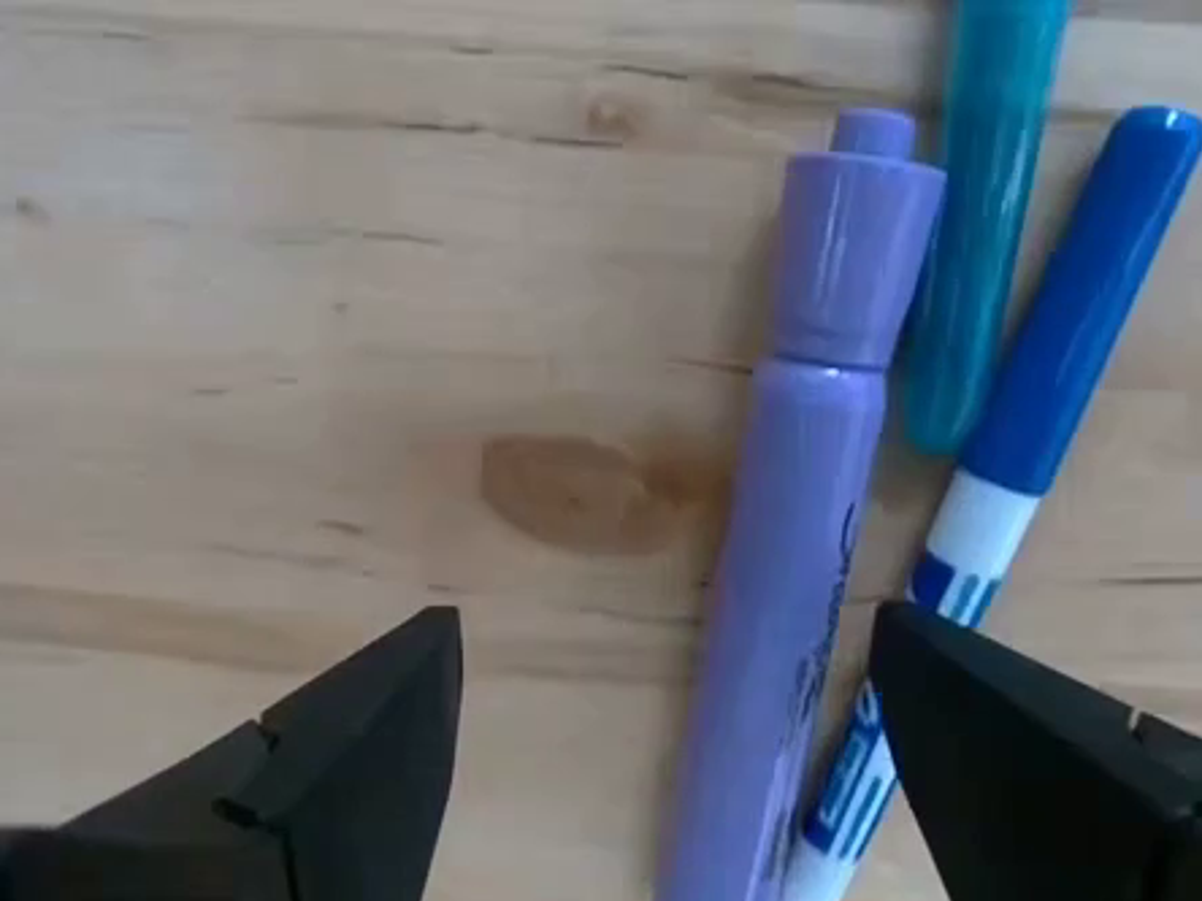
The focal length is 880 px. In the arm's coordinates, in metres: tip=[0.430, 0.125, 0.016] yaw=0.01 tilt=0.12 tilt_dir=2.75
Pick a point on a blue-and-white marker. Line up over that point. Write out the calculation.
Blue-and-white marker: pixel (1043, 380)
Going straight down, the gripper lands at: (684, 564)
Offset right in the image ~ 0.044 m
Offset up in the image ~ 0.030 m
Image right, in the arm's axes = (cos(yaw), sin(yaw)) = (cos(0.01), sin(0.01)) = (1.000, 0.010)
Image up, in the arm's axes = (-sin(yaw), cos(yaw)) = (-0.010, 1.000)
Move = offset right * image right + offset up * image up = 0.044 * (1.000, 0.010) + 0.030 * (-0.010, 1.000) = (0.044, 0.030) m
Target = tip + move = (0.430, 0.125) + (0.044, 0.030) = (0.474, 0.155) m
Length of the move = sqrt(0.044**2 + 0.030**2) = 0.053 m
Already lined up (within 0.02 m)? 0.053 >= 0.02, so no
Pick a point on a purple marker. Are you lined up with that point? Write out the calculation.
Purple marker: pixel (781, 515)
Going straight down, the gripper lands at: (684, 564)
Offset right in the image ~ 0.012 m
Offset up in the image ~ 0.013 m
Image right, in the arm's axes = (cos(yaw), sin(yaw)) = (cos(0.01), sin(0.01)) = (1.000, 0.010)
Image up, in the arm's axes = (-sin(yaw), cos(yaw)) = (-0.010, 1.000)
Move = offset right * image right + offset up * image up = 0.012 * (1.000, 0.010) + 0.013 * (-0.010, 1.000) = (0.012, 0.013) m
Target = tip + move = (0.430, 0.125) + (0.012, 0.013) = (0.442, 0.138) m
Length of the move = sqrt(0.012**2 + 0.013**2) = 0.018 m
Lined up (within 0.02 m)? 0.018 < 0.02, so yes
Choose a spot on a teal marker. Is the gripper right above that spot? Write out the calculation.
Teal marker: pixel (981, 188)
Going straight down, the gripper lands at: (684, 564)
Offset right in the image ~ 0.034 m
Offset up in the image ~ 0.053 m
Image right, in the arm's axes = (cos(yaw), sin(yaw)) = (cos(0.01), sin(0.01)) = (1.000, 0.010)
Image up, in the arm's axes = (-sin(yaw), cos(yaw)) = (-0.010, 1.000)
Move = offset right * image right + offset up * image up = 0.034 * (1.000, 0.010) + 0.053 * (-0.010, 1.000) = (0.033, 0.053) m
Target = tip + move = (0.430, 0.125) + (0.033, 0.053) = (0.463, 0.178) m
Length of the move = sqrt(0.033**2 + 0.053**2) = 0.062 m
Lined up (within 0.02 m)? 0.062 >= 0.02, so no
